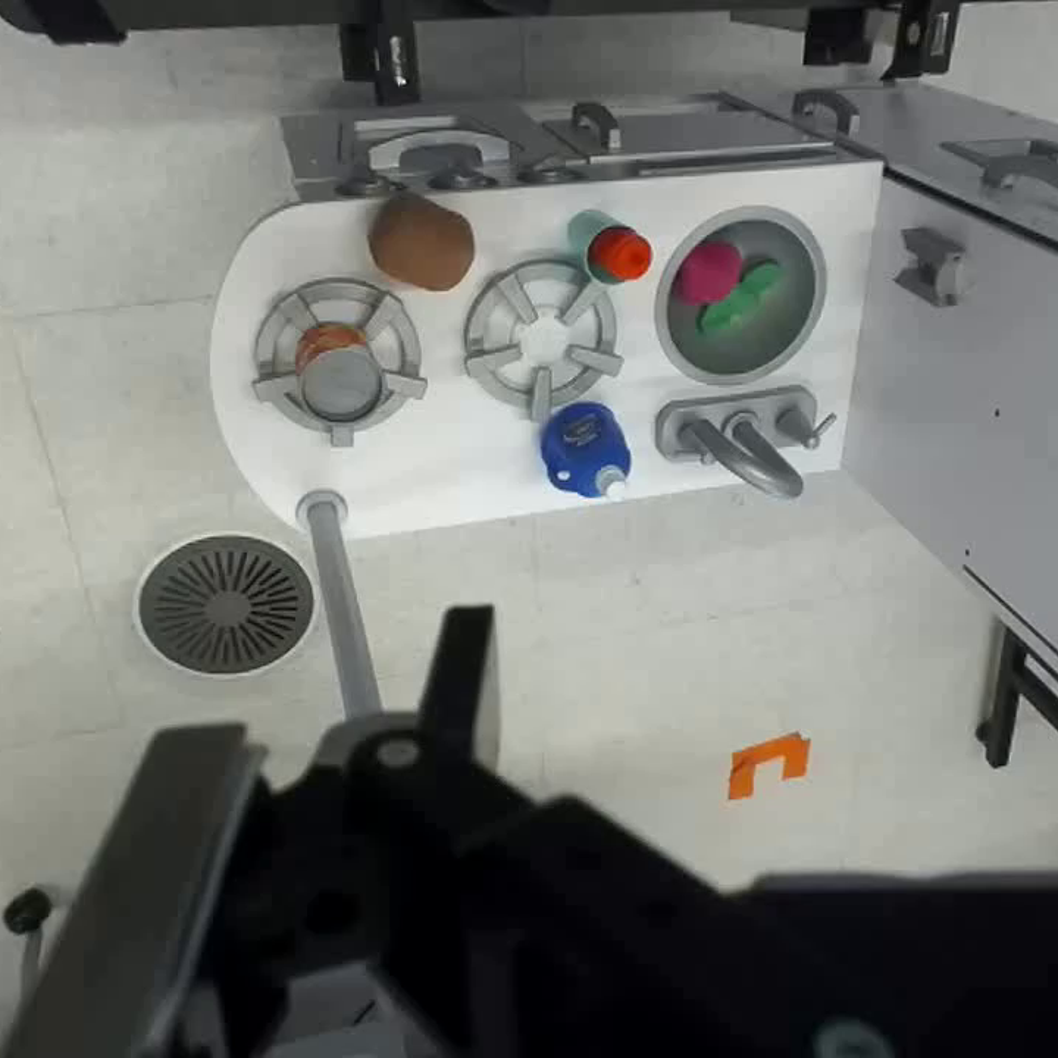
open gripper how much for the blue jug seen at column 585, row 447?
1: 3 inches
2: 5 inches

1

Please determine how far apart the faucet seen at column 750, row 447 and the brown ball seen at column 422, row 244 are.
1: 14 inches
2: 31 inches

1

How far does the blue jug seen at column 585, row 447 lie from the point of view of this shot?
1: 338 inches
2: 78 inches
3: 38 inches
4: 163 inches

3

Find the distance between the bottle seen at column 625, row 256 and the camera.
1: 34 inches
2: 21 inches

1

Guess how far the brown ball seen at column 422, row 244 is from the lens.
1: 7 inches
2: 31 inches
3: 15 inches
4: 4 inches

2

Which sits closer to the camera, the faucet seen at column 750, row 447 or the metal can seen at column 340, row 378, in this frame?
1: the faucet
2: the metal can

2

